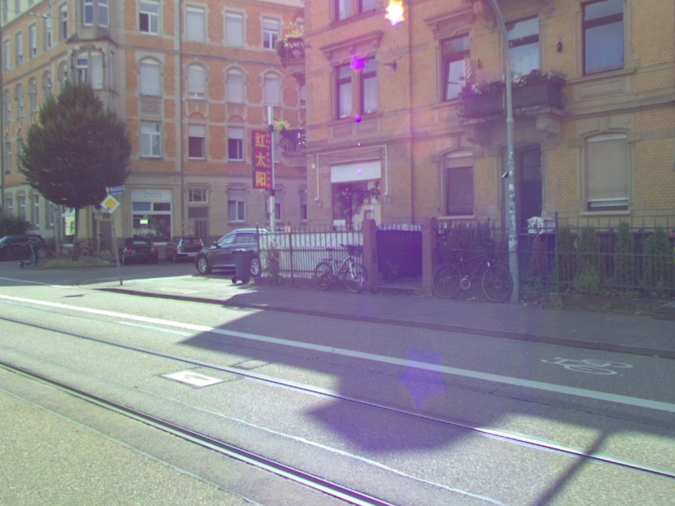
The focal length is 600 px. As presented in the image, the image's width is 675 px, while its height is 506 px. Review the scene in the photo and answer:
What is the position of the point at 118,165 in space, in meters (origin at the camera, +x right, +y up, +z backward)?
(-11.23, 4.40, -31.05)

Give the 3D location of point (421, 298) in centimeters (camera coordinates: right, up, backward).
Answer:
(170, -90, -1211)

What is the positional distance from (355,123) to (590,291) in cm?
1293

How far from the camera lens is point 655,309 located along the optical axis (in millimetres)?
9520

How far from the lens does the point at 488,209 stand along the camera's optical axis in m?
18.2

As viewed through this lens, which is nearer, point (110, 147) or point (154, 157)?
point (110, 147)

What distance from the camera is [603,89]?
15.7m

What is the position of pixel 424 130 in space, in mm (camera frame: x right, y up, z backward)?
(2885, 3949, -19626)

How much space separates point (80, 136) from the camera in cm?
2979

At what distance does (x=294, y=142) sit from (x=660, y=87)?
44.4 feet

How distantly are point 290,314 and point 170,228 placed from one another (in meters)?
28.6

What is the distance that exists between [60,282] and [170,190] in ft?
57.4

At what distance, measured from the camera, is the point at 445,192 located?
1949 cm

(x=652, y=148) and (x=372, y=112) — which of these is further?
(x=372, y=112)

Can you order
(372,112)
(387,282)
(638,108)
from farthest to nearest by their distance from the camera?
(372,112) → (638,108) → (387,282)

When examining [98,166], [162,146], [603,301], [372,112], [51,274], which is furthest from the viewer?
[162,146]

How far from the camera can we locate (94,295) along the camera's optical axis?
15.9 metres

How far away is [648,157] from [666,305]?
7.22 m

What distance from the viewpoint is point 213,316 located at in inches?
441

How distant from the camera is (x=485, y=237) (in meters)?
12.2

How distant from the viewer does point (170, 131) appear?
37874 mm

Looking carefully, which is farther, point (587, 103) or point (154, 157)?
point (154, 157)

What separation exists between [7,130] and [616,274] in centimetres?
4610
